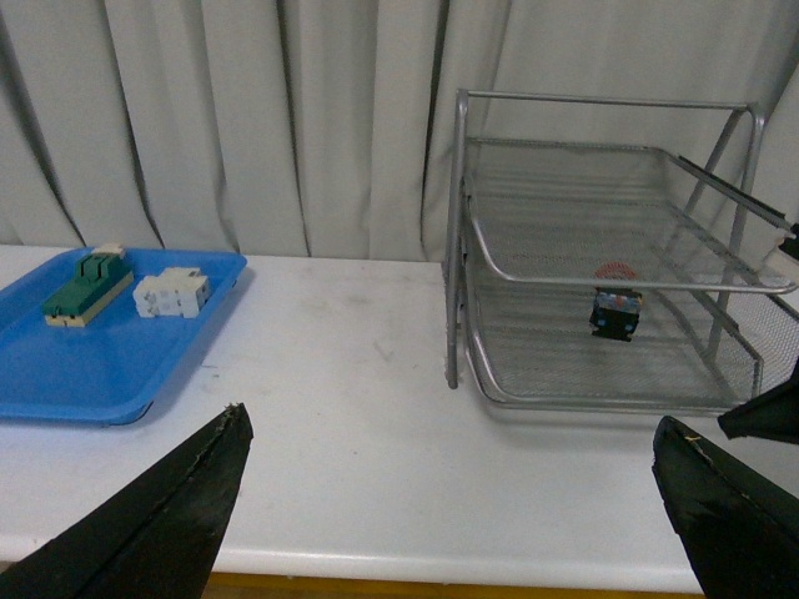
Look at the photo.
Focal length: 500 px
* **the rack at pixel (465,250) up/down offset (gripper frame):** 12.3 cm down
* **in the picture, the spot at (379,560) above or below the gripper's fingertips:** Below
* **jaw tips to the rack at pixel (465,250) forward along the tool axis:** 36.4 cm
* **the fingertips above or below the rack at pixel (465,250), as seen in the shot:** Below
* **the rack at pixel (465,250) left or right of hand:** Right
